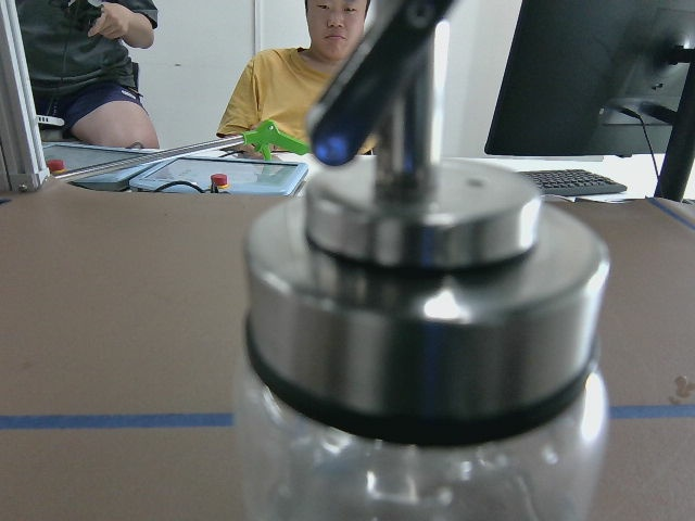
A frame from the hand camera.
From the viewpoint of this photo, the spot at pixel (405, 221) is 25.7 cm away.
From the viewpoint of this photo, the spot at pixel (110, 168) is 90.7 cm away.
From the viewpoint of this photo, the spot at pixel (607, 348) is 35.8 cm away.
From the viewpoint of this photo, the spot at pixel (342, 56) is 145.9 cm away.
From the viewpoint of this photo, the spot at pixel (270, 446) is 25.7 cm away.
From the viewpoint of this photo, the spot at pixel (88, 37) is 147.0 cm away.
